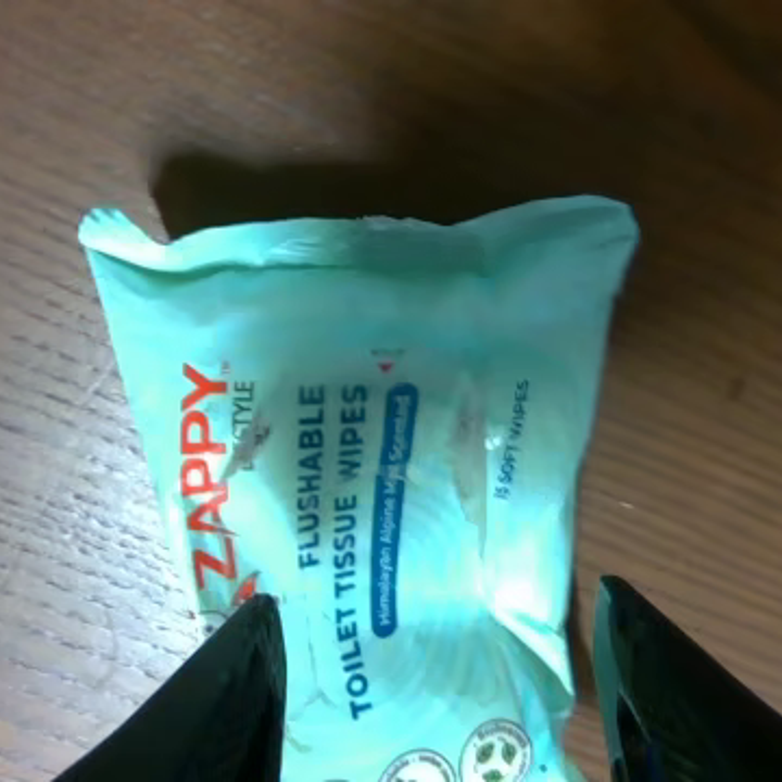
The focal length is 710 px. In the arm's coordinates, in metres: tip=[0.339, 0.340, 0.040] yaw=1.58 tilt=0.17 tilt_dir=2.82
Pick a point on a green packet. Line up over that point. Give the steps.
Green packet: pixel (361, 357)
Going straight down, the gripper lands at: (413, 591)
Offset right in the picture ≈ -0.008 m
Offset up in the picture ≈ 0.037 m
Picture right, in the arm's axes = (cos(yaw), sin(yaw)) = (cos(1.58), sin(1.58)) = (-0.009, 1.000)
Picture up, in the arm's axes = (-sin(yaw), cos(yaw)) = (-1.000, -0.009)
Move = offset right × picture right + offset up × picture up = -0.008 × (-0.009, 1.000) + 0.037 × (-1.000, -0.009) = (-0.037, -0.008) m
Goal = tip + move = (0.339, 0.340) + (-0.037, -0.008) = (0.302, 0.332) m
Distance to move = √((-0.037)² + (-0.008)²) = 0.038 m
Lined up before moving (within 0.02 m)? 0.038 ≥ 0.02, so no
